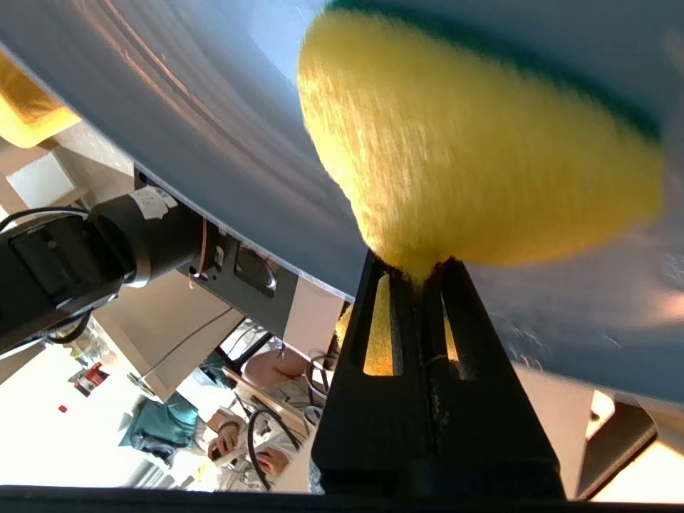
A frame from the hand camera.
Pick the farther one: pixel (100, 368) or pixel (37, 249). Answer in JSON. Answer: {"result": "pixel (100, 368)"}
What is the direct line distance between pixel (568, 432) and pixel (261, 344) in m? Answer in JSON. Answer: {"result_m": 1.93}
What distance is there between pixel (100, 368) and pixel (37, 249) in m? Answer in JSON. Answer: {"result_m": 1.36}
